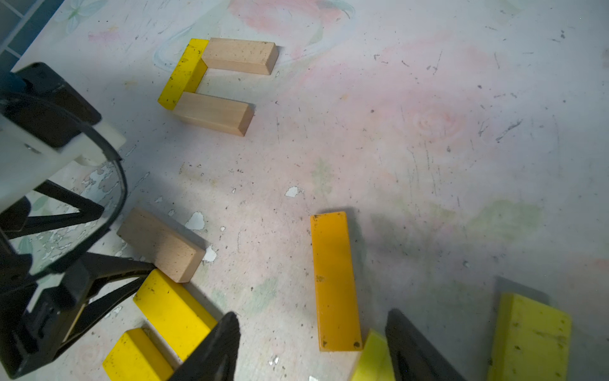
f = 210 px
Determine the physical width of the yellow block located at 339,330.
A. 0.029 meters B. 0.007 meters C. 0.060 meters D. 0.014 meters
-> A
Which is further into the scene, the tan plank located at 244,56 or the yellow block located at 339,330?
A. the yellow block B. the tan plank
-> B
